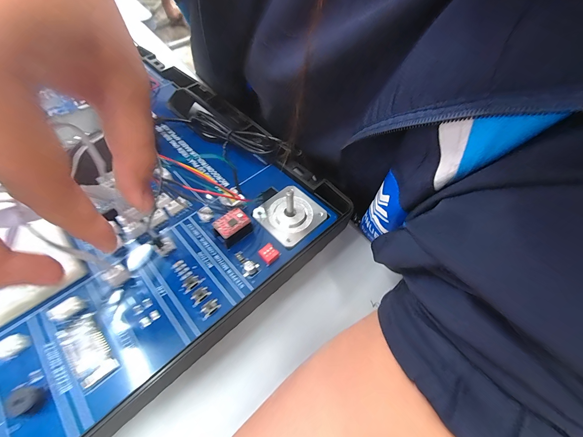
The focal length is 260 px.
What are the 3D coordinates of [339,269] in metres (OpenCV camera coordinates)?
(0.038, 0.041, 0.208)

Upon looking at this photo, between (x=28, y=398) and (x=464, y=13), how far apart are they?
0.842 ft

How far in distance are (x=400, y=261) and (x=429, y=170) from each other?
4.9cm

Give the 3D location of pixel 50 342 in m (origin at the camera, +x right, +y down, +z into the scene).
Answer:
(-0.130, 0.067, 0.143)

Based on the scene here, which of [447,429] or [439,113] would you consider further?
[439,113]

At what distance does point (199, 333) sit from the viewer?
147 mm

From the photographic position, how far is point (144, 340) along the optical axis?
144 millimetres

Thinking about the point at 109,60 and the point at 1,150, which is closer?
the point at 1,150

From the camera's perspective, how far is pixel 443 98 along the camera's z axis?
11.5cm

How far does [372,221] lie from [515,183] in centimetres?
10.5

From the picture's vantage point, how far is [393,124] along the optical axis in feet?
0.450

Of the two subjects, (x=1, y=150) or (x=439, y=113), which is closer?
(x=1, y=150)

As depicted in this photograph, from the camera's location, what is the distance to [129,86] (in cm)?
11.0

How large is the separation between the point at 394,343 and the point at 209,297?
0.104 m

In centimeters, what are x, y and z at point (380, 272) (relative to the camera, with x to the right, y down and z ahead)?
(6.9, 4.1, 20.4)

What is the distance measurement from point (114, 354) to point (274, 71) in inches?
8.24

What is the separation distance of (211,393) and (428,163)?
18.3 cm

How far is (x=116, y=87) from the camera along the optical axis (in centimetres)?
10.6

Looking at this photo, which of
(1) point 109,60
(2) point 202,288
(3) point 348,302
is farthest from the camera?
(3) point 348,302

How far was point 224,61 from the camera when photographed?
0.237 metres

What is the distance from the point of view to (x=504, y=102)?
0.326 ft

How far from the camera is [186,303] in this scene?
0.510 ft

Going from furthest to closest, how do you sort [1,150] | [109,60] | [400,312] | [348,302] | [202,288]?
[348,302] > [202,288] > [400,312] > [109,60] > [1,150]
